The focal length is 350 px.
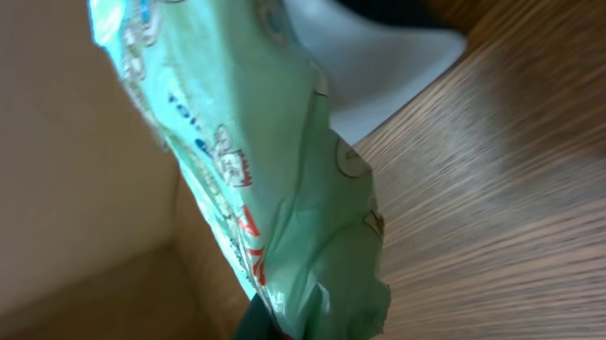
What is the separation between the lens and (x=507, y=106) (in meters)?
0.116

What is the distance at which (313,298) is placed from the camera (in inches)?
2.47

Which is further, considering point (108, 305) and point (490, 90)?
point (108, 305)

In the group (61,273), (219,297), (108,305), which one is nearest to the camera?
(219,297)

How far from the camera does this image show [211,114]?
6.5cm

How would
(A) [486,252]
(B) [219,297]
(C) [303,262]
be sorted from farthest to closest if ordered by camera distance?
1. (B) [219,297]
2. (A) [486,252]
3. (C) [303,262]

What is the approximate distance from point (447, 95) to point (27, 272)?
0.688m

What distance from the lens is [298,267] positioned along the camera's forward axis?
0.063 meters

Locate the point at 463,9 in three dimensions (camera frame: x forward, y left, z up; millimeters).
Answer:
(117, -54, 54)

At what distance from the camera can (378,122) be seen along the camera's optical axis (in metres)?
0.160

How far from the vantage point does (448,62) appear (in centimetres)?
12.4

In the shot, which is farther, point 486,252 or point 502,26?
point 486,252

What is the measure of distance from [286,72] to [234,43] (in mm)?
11

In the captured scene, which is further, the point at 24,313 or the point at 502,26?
the point at 24,313

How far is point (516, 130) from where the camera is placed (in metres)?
0.117

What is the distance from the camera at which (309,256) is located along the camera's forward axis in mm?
64

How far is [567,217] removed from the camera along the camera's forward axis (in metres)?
0.113

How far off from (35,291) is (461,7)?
0.837 metres

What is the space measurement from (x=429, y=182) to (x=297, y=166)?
102mm

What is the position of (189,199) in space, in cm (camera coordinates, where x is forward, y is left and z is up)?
(52.4, 17.0, -4.4)

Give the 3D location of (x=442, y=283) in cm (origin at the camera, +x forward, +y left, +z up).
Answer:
(16.8, -6.7, -5.4)

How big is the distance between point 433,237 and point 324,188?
0.370 feet

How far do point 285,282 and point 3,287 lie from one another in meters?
0.716
